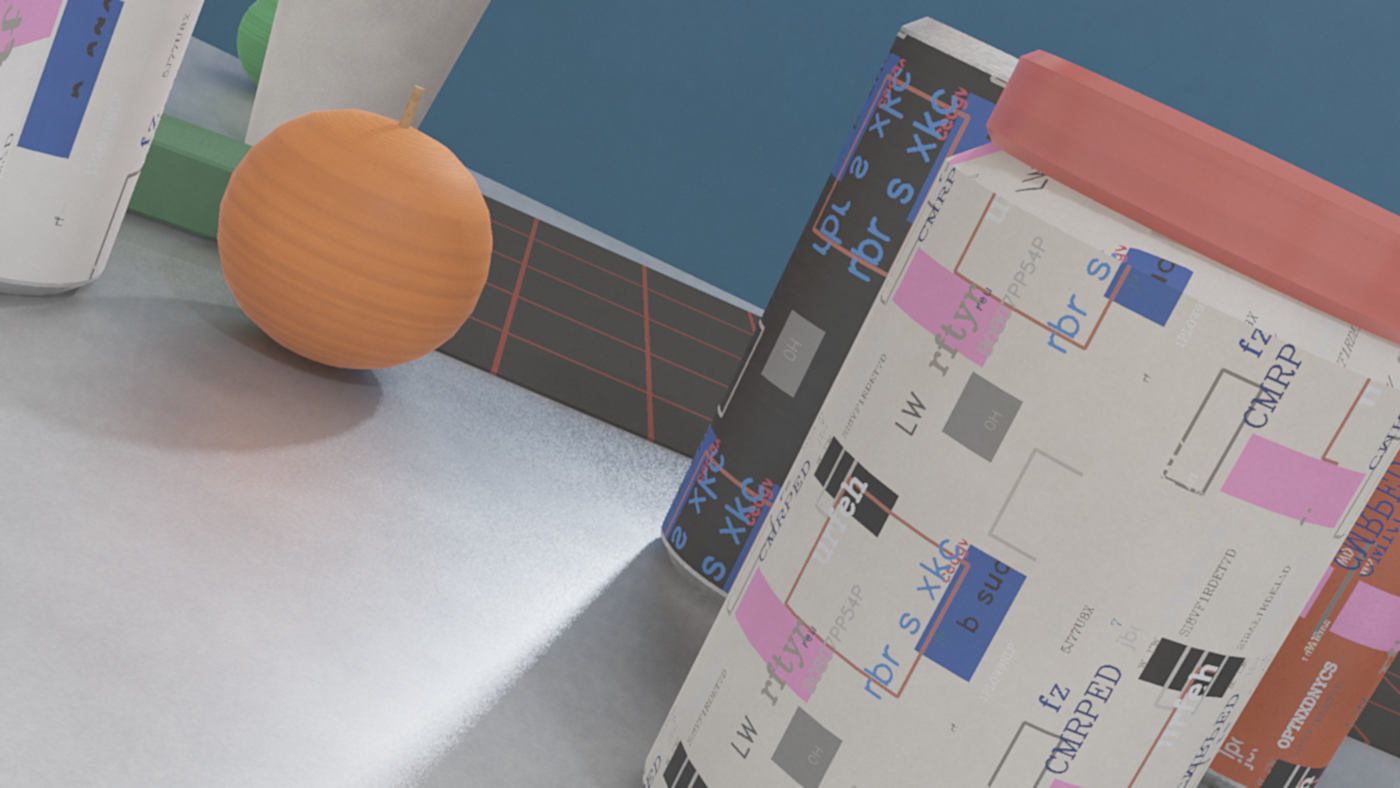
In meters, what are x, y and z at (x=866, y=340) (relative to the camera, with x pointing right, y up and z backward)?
(0.025, 0.008, -0.250)

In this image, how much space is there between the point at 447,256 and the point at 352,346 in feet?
0.099

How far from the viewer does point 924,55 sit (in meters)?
0.345

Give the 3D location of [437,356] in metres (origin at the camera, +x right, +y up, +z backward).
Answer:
(-0.071, 0.010, -0.450)

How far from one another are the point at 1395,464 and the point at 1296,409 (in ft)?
0.602

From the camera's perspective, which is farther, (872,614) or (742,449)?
(742,449)

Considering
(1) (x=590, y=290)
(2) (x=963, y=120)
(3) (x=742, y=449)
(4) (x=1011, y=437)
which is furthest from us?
(1) (x=590, y=290)

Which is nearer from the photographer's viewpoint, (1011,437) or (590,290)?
(1011,437)

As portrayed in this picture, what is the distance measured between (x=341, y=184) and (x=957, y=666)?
0.204 meters

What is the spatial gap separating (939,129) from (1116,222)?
12.6cm

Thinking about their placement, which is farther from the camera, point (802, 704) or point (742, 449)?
point (742, 449)

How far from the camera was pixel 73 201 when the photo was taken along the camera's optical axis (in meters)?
0.354

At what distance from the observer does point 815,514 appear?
245 millimetres

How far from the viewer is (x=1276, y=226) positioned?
21.2 centimetres

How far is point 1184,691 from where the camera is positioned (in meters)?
0.230

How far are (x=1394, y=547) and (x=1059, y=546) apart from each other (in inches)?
7.80

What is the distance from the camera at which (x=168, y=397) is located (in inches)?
13.58

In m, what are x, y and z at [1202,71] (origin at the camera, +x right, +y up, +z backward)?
(0.304, 0.195, -1.012)

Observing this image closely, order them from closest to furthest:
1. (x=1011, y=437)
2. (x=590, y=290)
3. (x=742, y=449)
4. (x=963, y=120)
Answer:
(x=1011, y=437), (x=963, y=120), (x=742, y=449), (x=590, y=290)

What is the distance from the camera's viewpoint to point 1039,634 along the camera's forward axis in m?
0.224

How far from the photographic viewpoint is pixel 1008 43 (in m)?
1.021

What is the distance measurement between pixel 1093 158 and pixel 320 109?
0.373 m

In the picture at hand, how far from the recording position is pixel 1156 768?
23.5cm
